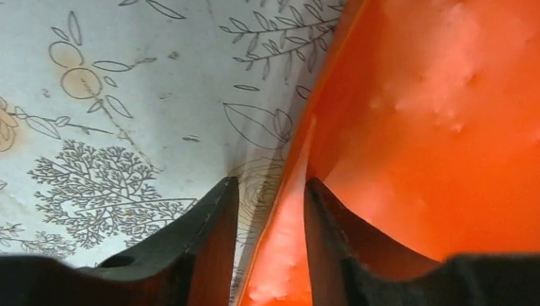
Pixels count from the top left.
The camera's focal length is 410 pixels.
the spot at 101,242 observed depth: 176 millimeters.
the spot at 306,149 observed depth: 142 millimeters.
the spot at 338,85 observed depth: 127 millimeters.
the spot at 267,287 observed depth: 195 millimeters.
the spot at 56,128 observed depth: 139 millimeters.
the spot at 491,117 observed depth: 134 millimeters.
